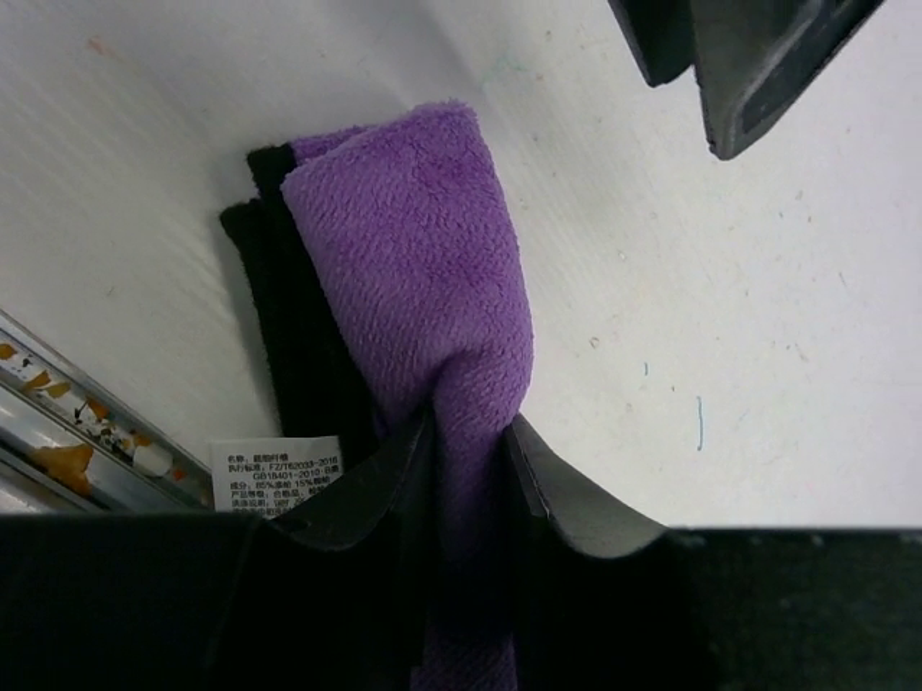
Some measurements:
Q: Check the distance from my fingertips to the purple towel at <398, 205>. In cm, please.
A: 5.8
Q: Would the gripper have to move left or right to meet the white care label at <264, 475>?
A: left
